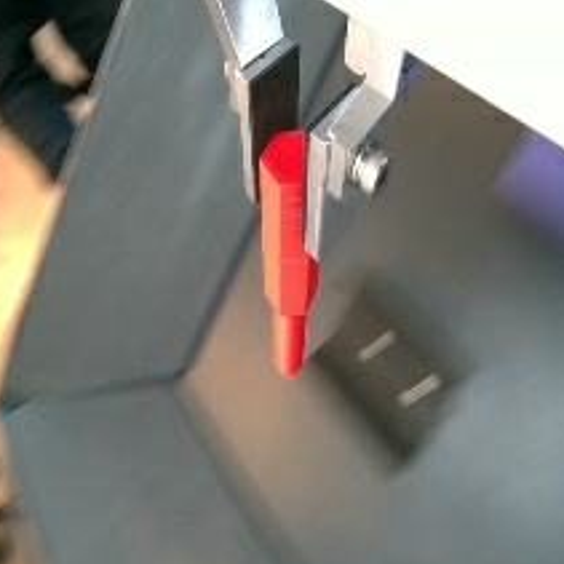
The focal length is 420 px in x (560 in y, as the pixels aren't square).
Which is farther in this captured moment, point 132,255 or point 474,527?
point 132,255

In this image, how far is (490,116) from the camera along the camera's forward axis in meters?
0.38

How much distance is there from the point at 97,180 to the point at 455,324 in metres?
0.40

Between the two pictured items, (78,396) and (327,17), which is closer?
(327,17)

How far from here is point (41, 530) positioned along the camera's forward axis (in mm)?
439

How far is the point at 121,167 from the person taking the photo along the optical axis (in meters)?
0.48

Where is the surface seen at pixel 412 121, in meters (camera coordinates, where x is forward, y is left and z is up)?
(0.418, -0.130, 0.120)

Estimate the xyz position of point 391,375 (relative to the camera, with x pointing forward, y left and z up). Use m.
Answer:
(0.396, -0.104, -0.067)

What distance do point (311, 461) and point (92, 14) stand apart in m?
0.72

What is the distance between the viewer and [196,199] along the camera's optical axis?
0.49 m

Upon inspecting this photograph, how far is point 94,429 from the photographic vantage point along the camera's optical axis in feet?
1.66

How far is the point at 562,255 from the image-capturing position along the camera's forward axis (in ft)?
1.11

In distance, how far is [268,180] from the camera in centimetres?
14.3

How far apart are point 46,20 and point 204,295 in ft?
1.84

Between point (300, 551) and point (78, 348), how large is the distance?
327 millimetres

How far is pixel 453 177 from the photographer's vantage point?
1.286 feet

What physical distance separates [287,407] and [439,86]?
29.1 cm

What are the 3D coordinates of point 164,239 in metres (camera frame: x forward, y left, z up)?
(0.501, 0.142, 0.039)

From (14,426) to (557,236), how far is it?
1.961ft

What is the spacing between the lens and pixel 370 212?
1.418 ft

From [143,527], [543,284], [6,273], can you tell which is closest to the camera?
[543,284]

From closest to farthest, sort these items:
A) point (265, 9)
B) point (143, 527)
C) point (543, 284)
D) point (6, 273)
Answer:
point (265, 9) < point (543, 284) < point (143, 527) < point (6, 273)

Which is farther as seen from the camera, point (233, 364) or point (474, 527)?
point (233, 364)
